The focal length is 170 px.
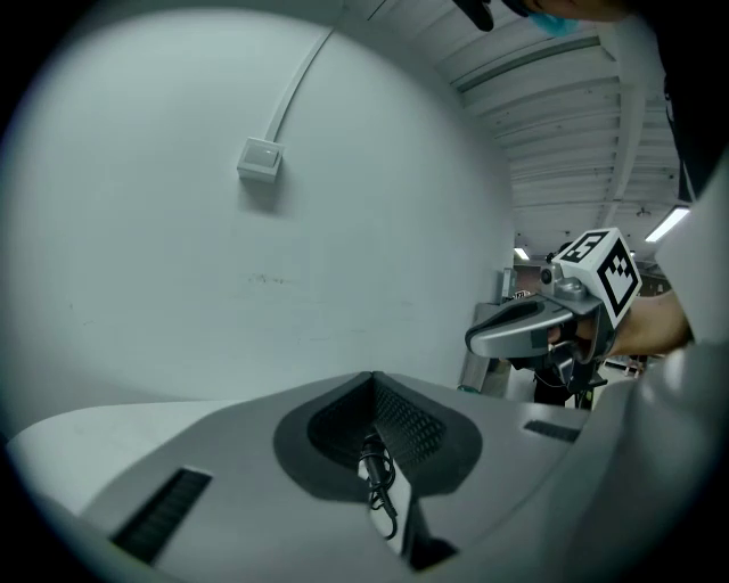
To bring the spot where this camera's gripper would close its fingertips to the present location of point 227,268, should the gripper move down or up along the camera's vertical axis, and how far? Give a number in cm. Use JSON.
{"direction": "up", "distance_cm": 10.0}

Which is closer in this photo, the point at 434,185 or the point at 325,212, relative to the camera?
the point at 325,212

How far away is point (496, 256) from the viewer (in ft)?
3.65

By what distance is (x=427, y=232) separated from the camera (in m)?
0.65

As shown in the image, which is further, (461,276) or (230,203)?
(461,276)

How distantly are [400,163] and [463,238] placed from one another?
1.637 feet

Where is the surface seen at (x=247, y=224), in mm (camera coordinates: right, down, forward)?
(-269, -146, 330)

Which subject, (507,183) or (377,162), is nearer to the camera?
(377,162)

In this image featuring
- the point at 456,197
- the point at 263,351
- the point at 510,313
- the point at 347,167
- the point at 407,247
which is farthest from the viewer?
the point at 456,197

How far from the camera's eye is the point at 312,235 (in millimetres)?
415

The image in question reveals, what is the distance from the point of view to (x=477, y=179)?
0.90m

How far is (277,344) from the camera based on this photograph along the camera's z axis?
388 millimetres

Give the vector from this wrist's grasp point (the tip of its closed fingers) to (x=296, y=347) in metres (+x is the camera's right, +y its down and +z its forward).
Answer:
(-0.190, 0.099, 0.305)

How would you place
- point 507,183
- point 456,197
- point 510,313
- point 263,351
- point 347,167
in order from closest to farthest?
point 510,313, point 263,351, point 347,167, point 456,197, point 507,183

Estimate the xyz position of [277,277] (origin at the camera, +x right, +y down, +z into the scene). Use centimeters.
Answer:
(-21.2, -2.8, 37.9)

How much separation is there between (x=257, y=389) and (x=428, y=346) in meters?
0.66

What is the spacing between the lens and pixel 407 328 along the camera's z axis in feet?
2.06

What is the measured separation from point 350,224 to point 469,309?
0.83m

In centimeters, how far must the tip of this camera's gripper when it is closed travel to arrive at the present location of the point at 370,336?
44.1

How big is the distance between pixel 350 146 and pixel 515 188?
9.348 ft

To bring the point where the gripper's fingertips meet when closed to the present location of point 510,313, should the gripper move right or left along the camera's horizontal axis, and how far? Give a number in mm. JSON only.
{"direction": "right", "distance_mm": 166}

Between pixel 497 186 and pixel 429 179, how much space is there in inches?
41.68

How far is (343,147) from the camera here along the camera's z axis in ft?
1.40

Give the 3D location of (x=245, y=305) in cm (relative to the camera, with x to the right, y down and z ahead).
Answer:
(-27.6, 3.8, 34.3)

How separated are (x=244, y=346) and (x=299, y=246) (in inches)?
10.88

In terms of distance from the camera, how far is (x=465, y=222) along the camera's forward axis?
0.81 m

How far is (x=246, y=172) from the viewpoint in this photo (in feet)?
0.94
